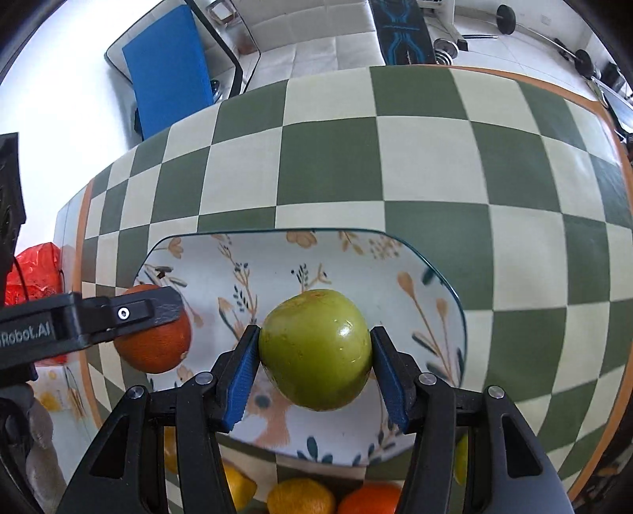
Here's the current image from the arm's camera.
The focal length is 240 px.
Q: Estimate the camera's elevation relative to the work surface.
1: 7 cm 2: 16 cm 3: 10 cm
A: 2
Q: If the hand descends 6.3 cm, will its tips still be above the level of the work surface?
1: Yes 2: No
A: 2
